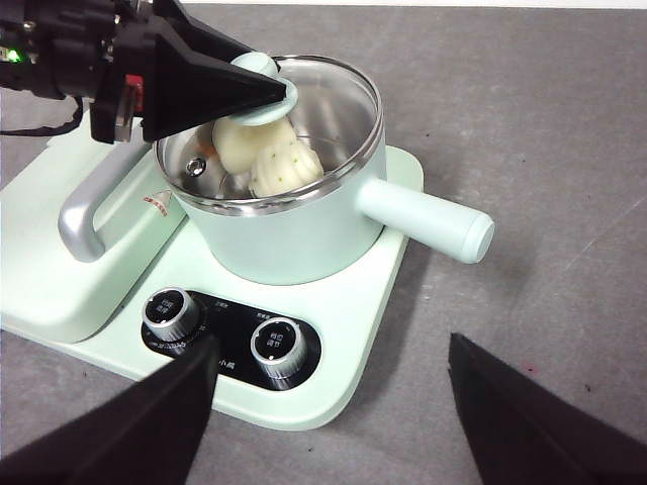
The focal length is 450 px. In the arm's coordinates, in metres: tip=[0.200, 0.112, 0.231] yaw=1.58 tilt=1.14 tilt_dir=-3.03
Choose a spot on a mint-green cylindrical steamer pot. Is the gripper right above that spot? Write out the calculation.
Mint-green cylindrical steamer pot: at (293, 218)
Where the gripper would land: below the image
Offset right in the image: about -0.042 m
Offset up in the image: about 0.141 m
Image right, in the arm's axes = (cos(yaw), sin(yaw)) = (cos(1.58), sin(1.58)) = (-0.009, 1.000)
Image up, in the arm's axes = (-sin(yaw), cos(yaw)) = (-1.000, -0.009)
Move = offset right * image right + offset up * image up = -0.042 * (-0.009, 1.000) + 0.141 * (-1.000, -0.009) = (-0.141, -0.043) m
Target = tip + move = (0.200, 0.112) + (-0.141, -0.043) = (0.059, 0.069) m
Distance to move = sqrt((-0.141)^2 + (-0.043)^2) = 0.147 m
Lined up (within 0.02 m)? 0.147 >= 0.02, so no
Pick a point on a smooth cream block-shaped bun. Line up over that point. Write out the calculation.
Smooth cream block-shaped bun: at (244, 140)
Where the gripper would land: below the image
Offset right in the image: about -0.085 m
Offset up in the image: about 0.231 m
Image right, in the arm's axes = (cos(yaw), sin(yaw)) = (cos(1.58), sin(1.58)) = (-0.009, 1.000)
Image up, in the arm's axes = (-sin(yaw), cos(yaw)) = (-1.000, -0.009)
Move = offset right * image right + offset up * image up = -0.085 * (-0.009, 1.000) + 0.231 * (-1.000, -0.009) = (-0.230, -0.087) m
Target = tip + move = (0.200, 0.112) + (-0.230, -0.087) = (-0.030, 0.025) m
Distance to move = sqrt((-0.230)^2 + (-0.087)^2) = 0.246 m
Already lined up (within 0.02 m)? 0.246 >= 0.02, so no
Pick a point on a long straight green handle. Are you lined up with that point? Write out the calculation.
Long straight green handle: at (425, 218)
Where the gripper would land: below the image
Offset right in the image: about 0.037 m
Offset up in the image: about 0.138 m
Image right, in the arm's axes = (cos(yaw), sin(yaw)) = (cos(1.58), sin(1.58)) = (-0.009, 1.000)
Image up, in the arm's axes = (-sin(yaw), cos(yaw)) = (-1.000, -0.009)
Move = offset right * image right + offset up * image up = 0.037 * (-0.009, 1.000) + 0.138 * (-1.000, -0.009) = (-0.138, 0.036) m
Target = tip + move = (0.200, 0.112) + (-0.138, 0.036) = (0.062, 0.148) m
Distance to move = sqrt((-0.138)^2 + 0.036^2) = 0.143 m
Lined up (within 0.02 m)? 0.143 >= 0.02, so no
